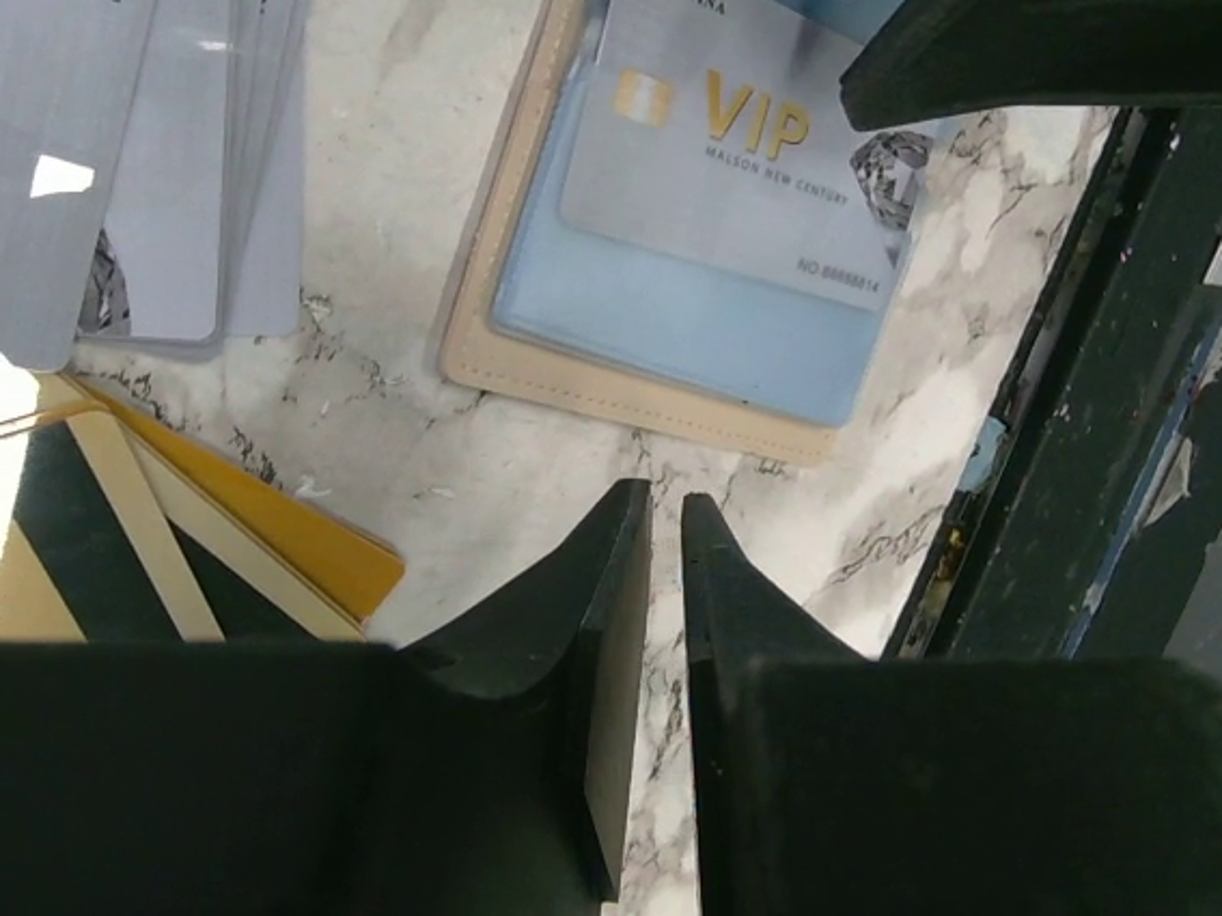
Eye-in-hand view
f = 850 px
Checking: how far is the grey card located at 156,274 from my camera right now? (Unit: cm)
13.5 centimeters.
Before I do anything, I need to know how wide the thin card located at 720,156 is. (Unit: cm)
5.3 centimeters.
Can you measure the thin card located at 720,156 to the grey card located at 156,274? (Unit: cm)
10.4 centimeters.
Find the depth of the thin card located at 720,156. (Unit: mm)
173 millimeters.
